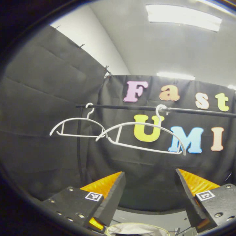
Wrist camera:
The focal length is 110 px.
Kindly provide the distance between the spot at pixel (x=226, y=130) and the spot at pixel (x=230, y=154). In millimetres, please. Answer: 188 millimeters
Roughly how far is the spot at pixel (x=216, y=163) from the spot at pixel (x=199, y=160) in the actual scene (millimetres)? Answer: 134 millimeters
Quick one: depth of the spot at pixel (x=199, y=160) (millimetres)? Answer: 407 millimeters
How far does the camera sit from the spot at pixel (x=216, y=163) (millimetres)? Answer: 351 millimeters
